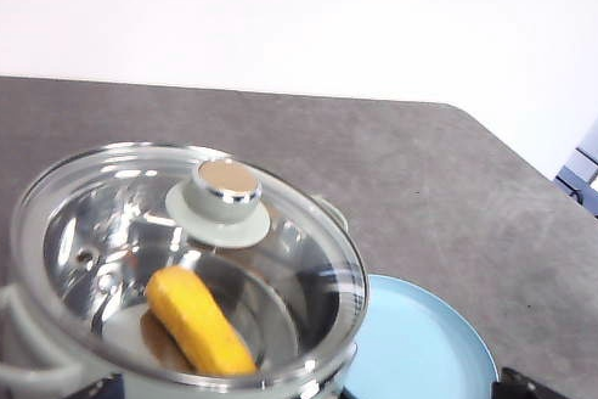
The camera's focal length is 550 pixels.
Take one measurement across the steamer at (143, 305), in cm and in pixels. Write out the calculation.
True span ≈ 22.0 cm
Opposite edges: (11, 245), (338, 394)
Span in pixels = √((338 - 11)² + (394 - 245)²) = 359 px
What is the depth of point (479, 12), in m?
1.073
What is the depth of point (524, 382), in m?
0.122
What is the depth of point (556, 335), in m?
0.688
